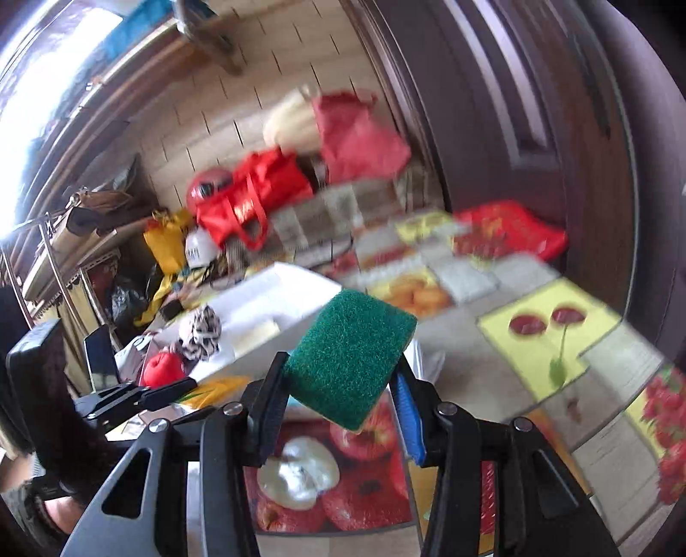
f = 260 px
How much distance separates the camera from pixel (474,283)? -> Depth: 30.0 cm.
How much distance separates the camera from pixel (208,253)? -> Depth: 95.6 cm.
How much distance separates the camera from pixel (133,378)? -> Depth: 36.6 cm.
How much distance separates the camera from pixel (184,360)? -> Depth: 33.4 cm.
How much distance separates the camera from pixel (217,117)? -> Depth: 94.1 cm.
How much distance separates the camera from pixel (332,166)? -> Depth: 76.4 cm.
